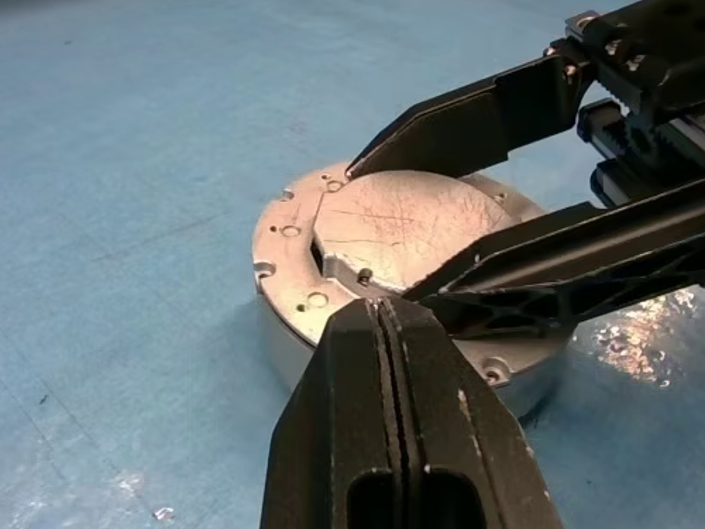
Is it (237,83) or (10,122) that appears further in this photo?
(237,83)

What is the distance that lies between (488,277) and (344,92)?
0.230 m

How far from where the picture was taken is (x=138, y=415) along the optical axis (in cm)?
15.7

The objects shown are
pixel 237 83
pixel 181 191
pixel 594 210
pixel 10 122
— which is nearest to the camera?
pixel 594 210

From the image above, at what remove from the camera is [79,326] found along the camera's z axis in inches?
7.05

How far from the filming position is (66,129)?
27.9 cm

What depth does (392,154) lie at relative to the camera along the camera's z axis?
170mm

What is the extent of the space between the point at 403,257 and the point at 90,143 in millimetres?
201

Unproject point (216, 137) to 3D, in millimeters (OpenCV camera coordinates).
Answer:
(-70, -65, 278)

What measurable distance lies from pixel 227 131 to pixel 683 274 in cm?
22.1

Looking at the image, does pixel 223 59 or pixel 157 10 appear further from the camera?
pixel 157 10

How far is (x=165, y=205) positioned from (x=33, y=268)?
0.058 metres

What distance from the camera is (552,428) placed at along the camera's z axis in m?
0.161

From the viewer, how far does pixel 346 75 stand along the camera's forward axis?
13.49 inches

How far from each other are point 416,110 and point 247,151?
4.84 inches

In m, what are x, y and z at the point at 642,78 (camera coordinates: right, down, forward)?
(0.069, -0.045, 0.133)

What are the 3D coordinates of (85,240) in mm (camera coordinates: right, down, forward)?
(-105, -9, 212)

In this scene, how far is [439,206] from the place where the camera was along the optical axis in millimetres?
158

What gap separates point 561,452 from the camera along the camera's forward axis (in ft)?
0.510

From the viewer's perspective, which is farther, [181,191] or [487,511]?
[181,191]

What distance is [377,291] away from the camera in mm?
137

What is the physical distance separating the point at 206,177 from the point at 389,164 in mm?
111

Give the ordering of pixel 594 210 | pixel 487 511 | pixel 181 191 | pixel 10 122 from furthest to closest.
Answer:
pixel 10 122 > pixel 181 191 > pixel 594 210 > pixel 487 511
